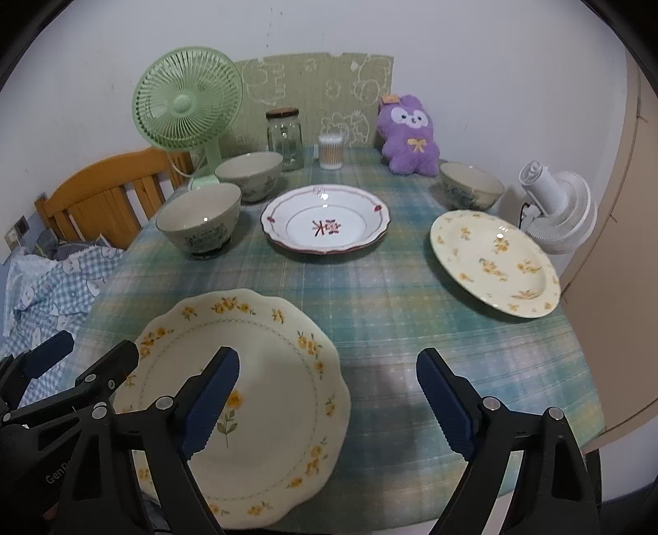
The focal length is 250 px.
Depth estimate for the point at 198,335, please. Measure in centimeters. Round it.
23 cm
Depth estimate for the point at 191,313, please. Measure in centimeters. Round it.
23 cm
Depth estimate for the point at 147,178, please. Measure in centimeters. Round it.
59 cm
Depth estimate for the point at 199,171, please. Measure in centimeters. Round it.
50 cm
Depth estimate for the point at 382,131, please. Measure in centimeters. Round it.
50 cm
Depth estimate for the point at 499,155, please. Measure in centimeters. Round it.
57 cm
Can you tell how far the point at 129,192 is from the camera? Measure in centimeters. Round it.
62 cm
What's the length of the vector from the point at 198,335 to the point at 199,171? Measure in centimeters. Round it.
45 cm
